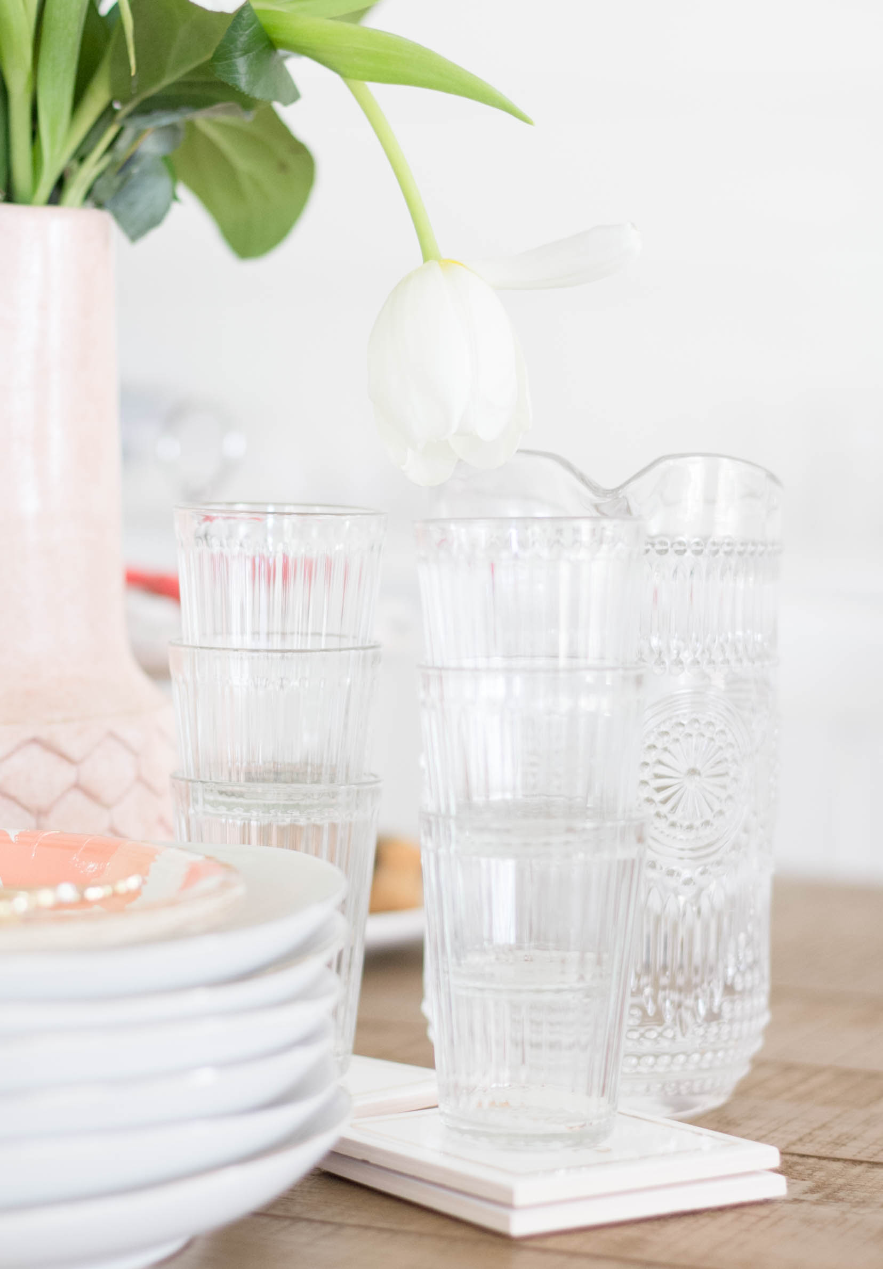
What's the minimum gripper opening that fits around the tulip petal @ (420, 358)? Measure in centimeters. Reply in plain English.
Answer: A gripper closing on the tulip petal @ (420, 358) needs an opening of about 3.4 centimetres.
Planning a pinch grasp on the white tulip flower @ (470, 352): how wide is it? Measure in centimeters. Reply in plain English.
Answer: The physical width of the white tulip flower @ (470, 352) comes out to 5.9 centimetres.
Next: the green leaf @ (375, 56) or the white square coaster @ (570, 1206), which is closer to the camera? Reply in plain English.
Answer: The nearer to the camera, of the green leaf @ (375, 56) and the white square coaster @ (570, 1206), is the white square coaster.
Can you tell how far the tulip petal @ (420, 358) is from the camera? Measure in centimeters. Reply in plain English.
Answer: The camera is separated from the tulip petal @ (420, 358) by 74.6 centimetres.
how long is the thing, the tulip petal @ (420, 358)
Measure in centimeters. Reply in plain English.
Answer: The object referred to as the tulip petal @ (420, 358) is roughly 6.1 centimetres long.
how far is it the tulip petal @ (420, 358) to the white tulip flower @ (470, 352)
Measure in centimeters. Reply in plain English.
Answer: Taking depth into account, the tulip petal @ (420, 358) and the white tulip flower @ (470, 352) are 1.7 centimetres apart.
How long is the white square coaster @ (570, 1206), as best you can tell? Measure in centimeters. Reply in plain English.
Answer: The span of the white square coaster @ (570, 1206) along its longest direction is 14.2 centimetres.
